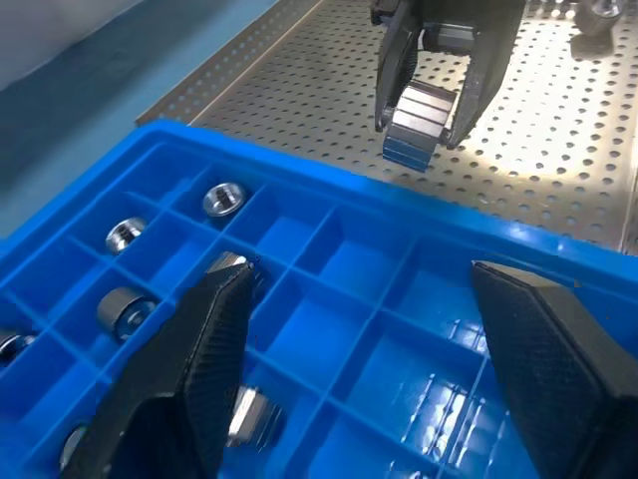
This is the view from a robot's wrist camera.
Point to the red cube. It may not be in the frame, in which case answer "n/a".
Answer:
n/a
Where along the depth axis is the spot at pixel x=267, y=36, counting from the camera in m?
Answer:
Looks like 0.476 meters.
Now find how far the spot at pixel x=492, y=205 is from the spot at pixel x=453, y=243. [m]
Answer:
My estimate is 0.085 meters.
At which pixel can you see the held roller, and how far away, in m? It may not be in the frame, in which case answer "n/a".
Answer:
x=418, y=114, 0.173 meters
